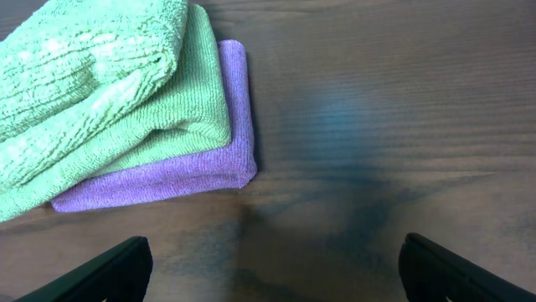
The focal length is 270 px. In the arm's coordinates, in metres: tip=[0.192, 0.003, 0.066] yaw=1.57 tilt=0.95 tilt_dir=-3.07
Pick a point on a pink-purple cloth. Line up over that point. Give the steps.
Pink-purple cloth: pixel (182, 175)
Spot straight below the gripper: (282, 267)
Gap right in the image ~ -0.061 m
Gap up in the image ~ 0.053 m
Image right, in the arm's axes = (cos(yaw), sin(yaw)) = (cos(1.57), sin(1.57)) = (0.001, 1.000)
Image up, in the arm's axes = (-sin(yaw), cos(yaw)) = (-1.000, 0.001)
Move = gap right * image right + gap up * image up = -0.061 * (0.001, 1.000) + 0.053 * (-1.000, 0.001) = (-0.053, -0.061) m
New position = tip + move = (0.192, 0.003) + (-0.053, -0.061) = (0.139, -0.058) m
Distance to move = sqrt((-0.053)**2 + (-0.061)**2) = 0.081 m
Lined up before the move (within 0.02 m)? 0.081 >= 0.02, so no
